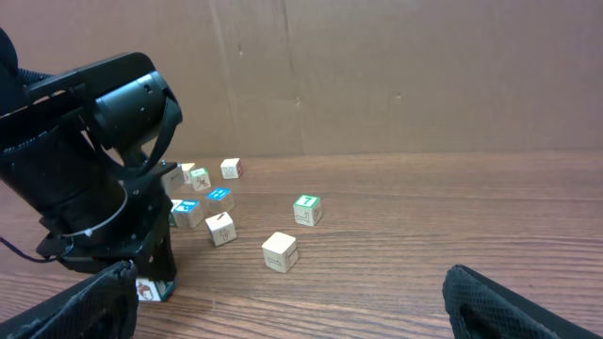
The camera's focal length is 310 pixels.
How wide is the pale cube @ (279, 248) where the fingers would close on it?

About 42mm.

